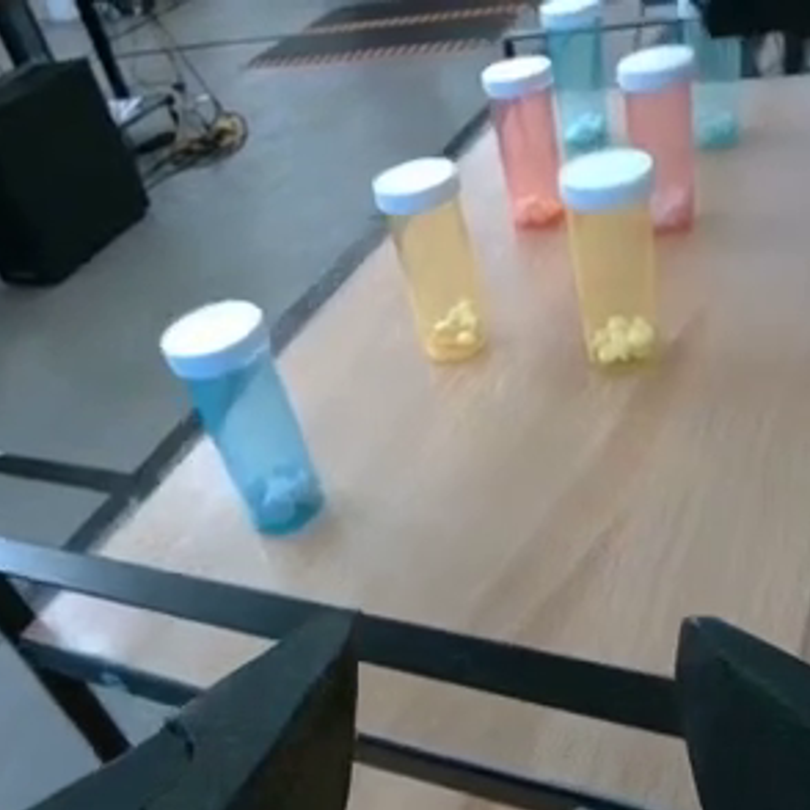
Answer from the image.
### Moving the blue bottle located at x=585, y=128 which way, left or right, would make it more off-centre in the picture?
right

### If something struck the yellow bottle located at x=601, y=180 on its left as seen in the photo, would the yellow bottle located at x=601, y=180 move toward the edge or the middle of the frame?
the edge

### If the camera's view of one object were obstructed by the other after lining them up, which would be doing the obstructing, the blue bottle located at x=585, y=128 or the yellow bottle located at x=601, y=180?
the yellow bottle

